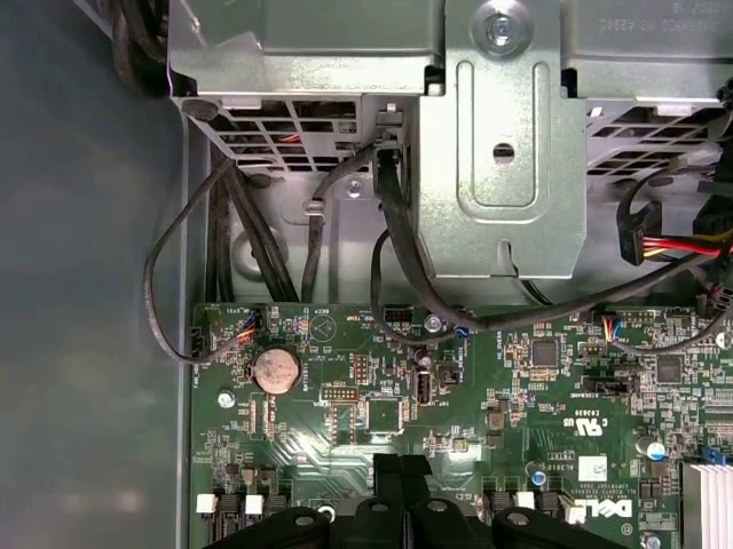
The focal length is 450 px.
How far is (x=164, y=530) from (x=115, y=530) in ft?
0.139

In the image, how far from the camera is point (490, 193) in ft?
0.420

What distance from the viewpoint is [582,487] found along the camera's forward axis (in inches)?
8.13

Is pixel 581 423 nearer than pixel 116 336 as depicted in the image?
No

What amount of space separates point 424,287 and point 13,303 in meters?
0.109

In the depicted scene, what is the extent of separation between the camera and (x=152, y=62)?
0.149m

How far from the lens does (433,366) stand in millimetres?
208

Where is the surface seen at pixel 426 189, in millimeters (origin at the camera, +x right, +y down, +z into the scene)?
(17, -26, 128)

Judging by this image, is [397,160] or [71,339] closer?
[71,339]

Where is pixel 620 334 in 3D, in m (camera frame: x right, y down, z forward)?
(0.118, 0.025, 0.209)

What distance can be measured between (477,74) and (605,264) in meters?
0.138

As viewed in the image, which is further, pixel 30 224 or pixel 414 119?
pixel 414 119

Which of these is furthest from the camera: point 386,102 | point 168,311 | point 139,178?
point 168,311

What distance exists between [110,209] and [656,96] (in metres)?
0.174

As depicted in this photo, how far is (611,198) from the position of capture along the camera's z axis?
0.741 feet

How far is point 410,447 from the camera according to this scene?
0.207 metres

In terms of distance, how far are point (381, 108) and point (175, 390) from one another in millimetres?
147

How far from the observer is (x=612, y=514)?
0.676ft

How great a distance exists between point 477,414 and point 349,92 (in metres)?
0.150

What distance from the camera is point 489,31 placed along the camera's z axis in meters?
0.130

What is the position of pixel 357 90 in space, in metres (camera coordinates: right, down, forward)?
(-0.003, -0.056, 0.132)

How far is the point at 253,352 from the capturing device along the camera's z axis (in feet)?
0.683

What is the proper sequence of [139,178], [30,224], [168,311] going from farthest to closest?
[168,311] → [139,178] → [30,224]
